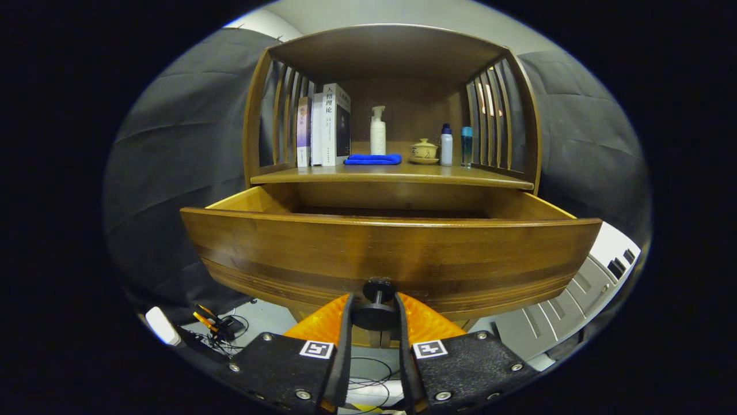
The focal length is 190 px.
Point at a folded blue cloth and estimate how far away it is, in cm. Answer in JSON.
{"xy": [372, 159], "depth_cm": 46.2}
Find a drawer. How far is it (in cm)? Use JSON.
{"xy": [392, 253], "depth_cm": 12.7}
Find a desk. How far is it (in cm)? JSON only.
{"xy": [392, 174], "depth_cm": 27.8}
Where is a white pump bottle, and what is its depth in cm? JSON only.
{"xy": [377, 131], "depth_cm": 48.2}
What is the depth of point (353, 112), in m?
0.551
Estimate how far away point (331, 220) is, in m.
0.127
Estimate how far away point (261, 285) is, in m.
0.160
